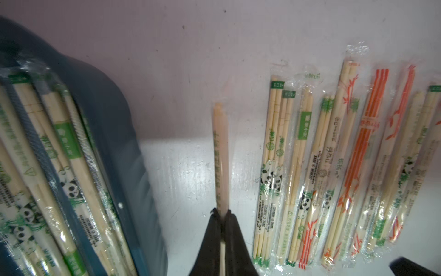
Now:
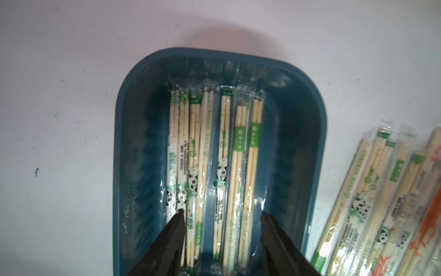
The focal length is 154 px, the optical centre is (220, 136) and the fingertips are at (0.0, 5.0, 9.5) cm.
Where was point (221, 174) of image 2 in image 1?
[69, 191]
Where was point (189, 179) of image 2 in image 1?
[20, 212]
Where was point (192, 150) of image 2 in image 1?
[3, 173]
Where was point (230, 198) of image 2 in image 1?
[96, 215]
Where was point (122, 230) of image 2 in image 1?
out of view
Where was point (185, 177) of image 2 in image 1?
[15, 210]
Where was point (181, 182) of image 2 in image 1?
[10, 218]
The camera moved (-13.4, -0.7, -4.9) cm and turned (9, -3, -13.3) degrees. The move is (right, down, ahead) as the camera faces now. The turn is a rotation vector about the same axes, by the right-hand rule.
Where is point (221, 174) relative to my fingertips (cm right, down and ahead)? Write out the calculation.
Same point in image 1: (69, 191)
Lens distortion: small
Without the rotation = (69, 191) rotated by (-9, 3, 13.3) degrees = (66, 180)
Shift in x = 66 - 221 = -155 px
Pixels from centre = 66 - 220 = -154 px
Depth = (focal length * move right - pixels from centre * move ahead) / shift = (154 * (-13.4) - (-154) * (-4.9)) / (-155) = (-2063.6 - 754.6) / (-155) = -2818.2 / (-155) = 18.2 cm
Right of the camera: about 0.1 cm
Down from the camera: about 4.3 cm
From the fingertips = (right, down, depth) - fingertips = (0.1, 4.3, 18.2) - (0.0, 5.0, 9.5) = (0.1, -0.7, 8.7) cm
Between the fingers? no
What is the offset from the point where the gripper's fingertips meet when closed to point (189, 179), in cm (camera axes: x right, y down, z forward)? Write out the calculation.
Same point in image 1: (20, 212)
Lens distortion: small
Without the rotation = (20, 212) rotated by (-9, 3, 13.3) degrees = (14, 189)
Shift in x = 14 - 189 = -175 px
Pixels from centre = 14 - 220 = -206 px
Depth = (focal length * move right - pixels from centre * move ahead) / shift = (154 * (-13.4) - (-206) * (-4.9)) / (-175) = (-2063.6 - 1009.4) / (-175) = -3073 / (-175) = 17.6 cm
Right of the camera: about -3.6 cm
Down from the camera: about 4.7 cm
From the fingertips = (right, down, depth) - fingertips = (-3.6, 4.7, 17.6) - (0.0, 5.0, 9.5) = (-3.6, -0.3, 8.1) cm
Between the fingers? no
